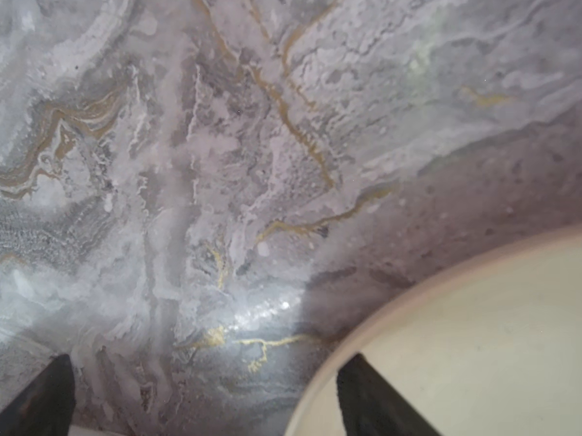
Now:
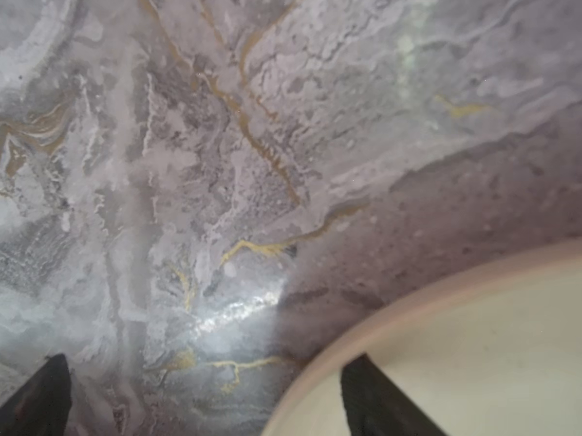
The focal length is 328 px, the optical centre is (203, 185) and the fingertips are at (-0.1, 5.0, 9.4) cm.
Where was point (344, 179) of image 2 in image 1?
[376, 164]
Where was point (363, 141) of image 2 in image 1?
[395, 128]
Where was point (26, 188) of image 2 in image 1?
[73, 170]
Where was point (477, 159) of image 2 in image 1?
[500, 146]
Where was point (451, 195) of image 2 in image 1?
[476, 180]
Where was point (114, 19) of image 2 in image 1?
[168, 16]
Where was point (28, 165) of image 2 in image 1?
[76, 148]
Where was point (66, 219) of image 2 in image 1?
[109, 200]
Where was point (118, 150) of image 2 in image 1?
[164, 135]
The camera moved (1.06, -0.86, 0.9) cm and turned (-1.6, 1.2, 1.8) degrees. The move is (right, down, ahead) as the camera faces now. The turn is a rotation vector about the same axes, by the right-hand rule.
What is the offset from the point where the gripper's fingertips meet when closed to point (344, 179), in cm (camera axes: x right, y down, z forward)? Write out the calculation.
In image 1: (376, 164)
Lens distortion: small
Without the rotation = (376, 164) rotated by (1.6, -1.2, -1.8) degrees = (367, 150)
Parallax in y = 150 - 179 = -29 px
Pixels from centre = 150 - 185 = -35 px
Depth = (focal length * move down - pixels from centre * move ahead) / parallax = (328 * (-0.86) - (-35) * 0.9) / (-29) = (-282.08 - (-31.5)) / (-29) = -250.58 / (-29) = 8.6 cm
Right of the camera = (x - centre x) * depth / focal length = (344 - 203) * 8.6 / 328 = 3.7 cm
Down from the camera = (y - centre y) * depth / focal length = (179 - 185) * 8.6 / 328 = -0.2 cm
Offset = (right, down, depth) - fingertips = (3.7, -0.2, 8.6) - (-0.1, 5.0, 9.4) = (3.8, -5.2, -0.8) cm
Between the fingers? no
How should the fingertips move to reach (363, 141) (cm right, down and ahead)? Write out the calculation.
In image 1: (395, 128)
Lens distortion: small, but non-square pixels can throw off triangulation
Depth by eye ~ 8.4 cm
Right of the camera = (x - centre x) * depth / focal length = (363 - 203) * 8.4 / 328 = 4.1 cm
Down from the camera = (y - centre y) * depth / focal length = (141 - 185) * 8.4 / 328 = -1.1 cm
Offset = (right, down, depth) - fingertips = (4.1, -1.1, 8.4) - (-0.1, 5.0, 9.4) = (4.2, -6.1, -1.0) cm
Between the fingers? no
